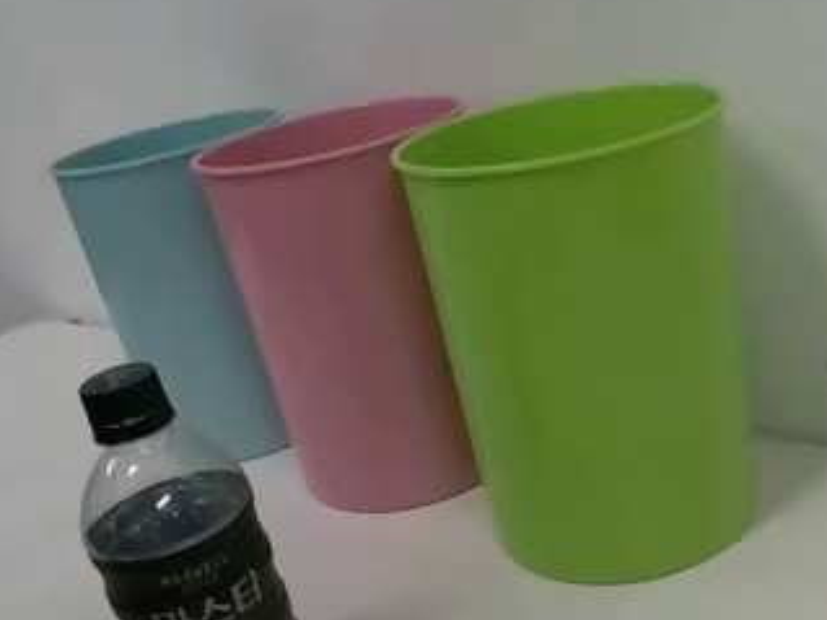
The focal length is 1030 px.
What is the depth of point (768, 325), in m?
0.59
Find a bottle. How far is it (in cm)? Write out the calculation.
Location: (198, 610)
Edge pixels: (108, 598), (269, 540)
Size in pixels = √((269 - 108)² + (598 - 540)²) = 171 px
True size ≈ 6.6 cm
Depth = focal length × true size / size in pixels = 1030 × 6.6 / 171 = 39.8 cm
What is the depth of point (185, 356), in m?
0.69
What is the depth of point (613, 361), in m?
0.47
